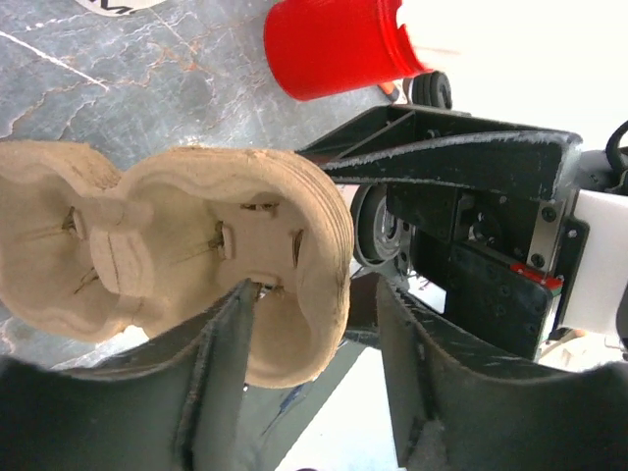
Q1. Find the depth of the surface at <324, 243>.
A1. 138 mm.

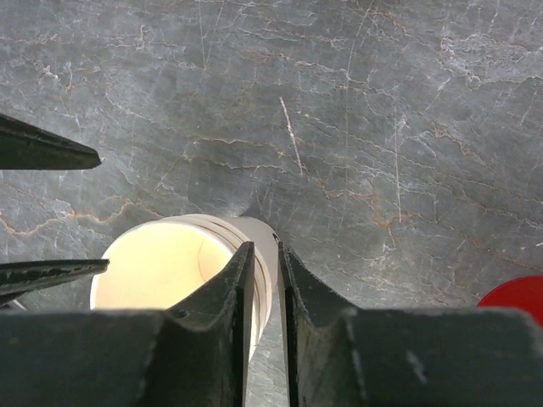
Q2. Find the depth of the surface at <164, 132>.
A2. 310 mm.

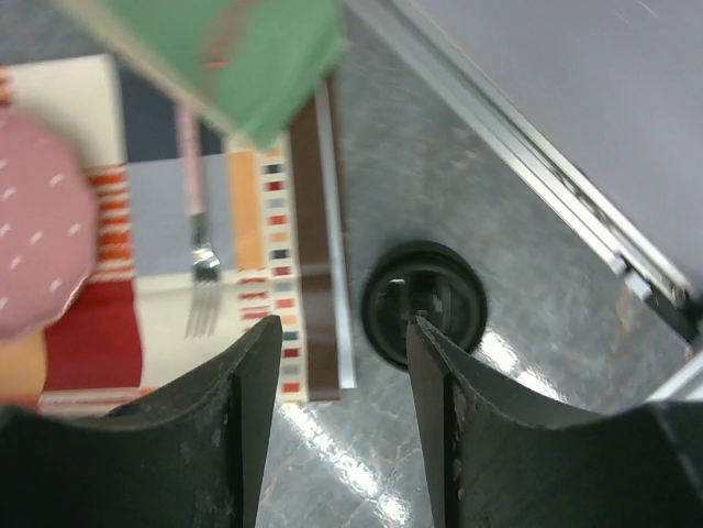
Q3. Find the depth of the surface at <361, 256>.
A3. 353 mm.

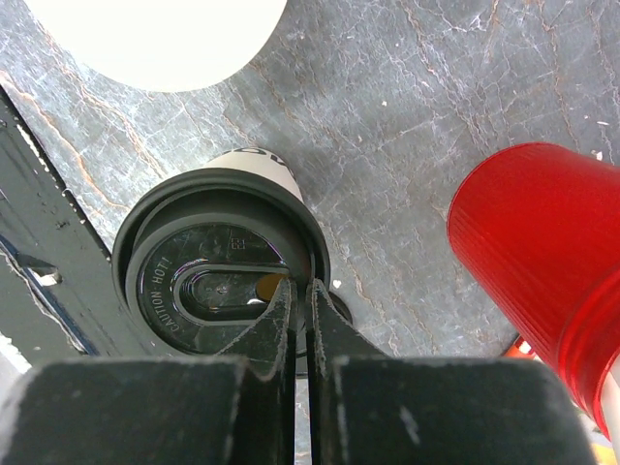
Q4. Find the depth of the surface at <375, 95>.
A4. 237 mm.

